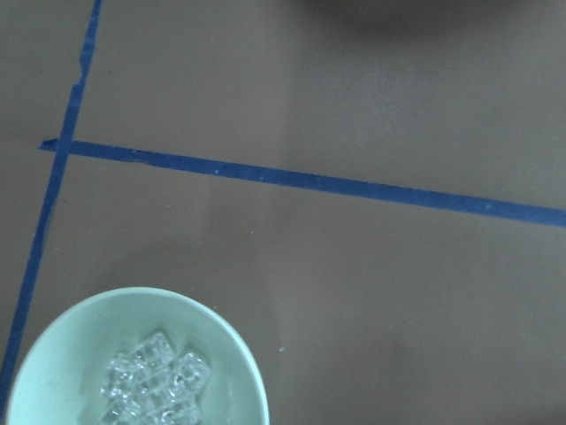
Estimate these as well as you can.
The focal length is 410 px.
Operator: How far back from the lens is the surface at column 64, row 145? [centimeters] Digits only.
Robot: 28.6
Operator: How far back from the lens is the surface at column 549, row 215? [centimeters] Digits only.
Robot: 24.0
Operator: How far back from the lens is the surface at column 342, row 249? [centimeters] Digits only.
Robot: 25.2
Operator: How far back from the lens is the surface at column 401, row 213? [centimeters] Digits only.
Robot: 25.0
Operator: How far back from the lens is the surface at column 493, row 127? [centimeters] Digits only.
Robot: 25.0
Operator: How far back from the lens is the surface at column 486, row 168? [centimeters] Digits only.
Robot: 24.8
